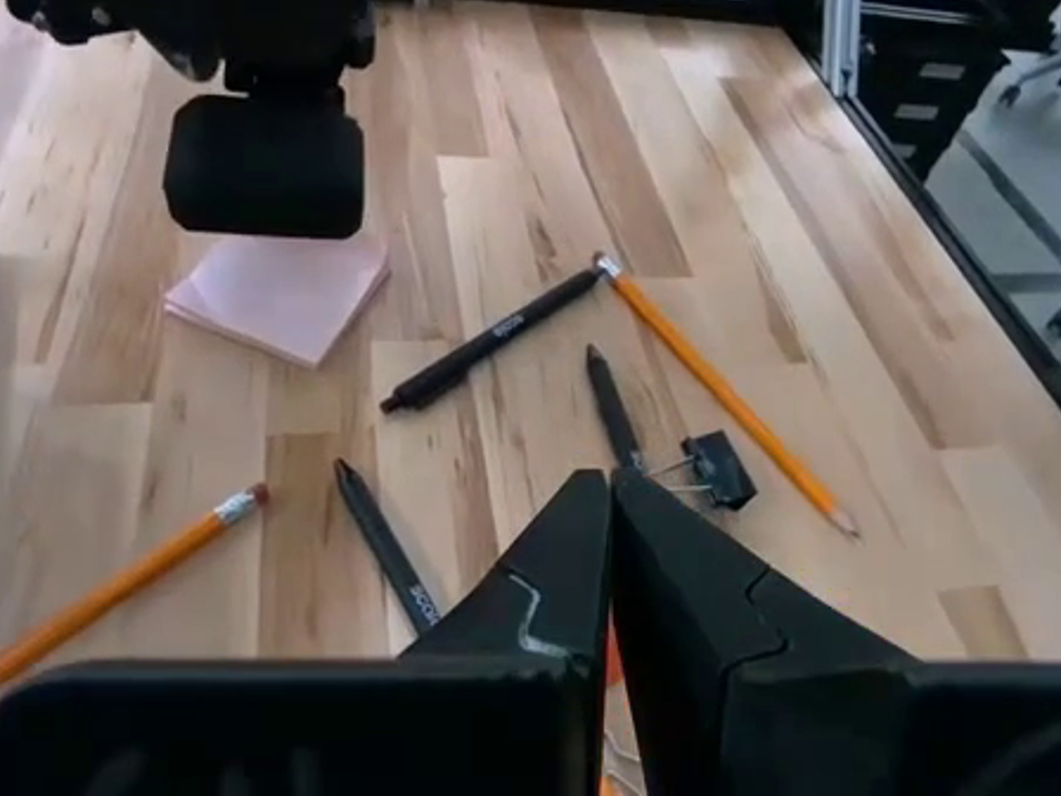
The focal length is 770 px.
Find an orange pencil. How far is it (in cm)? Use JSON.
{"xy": [645, 309], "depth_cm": 39.3}
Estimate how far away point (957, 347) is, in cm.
42.7
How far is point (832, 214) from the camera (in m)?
0.488
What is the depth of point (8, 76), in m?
0.424
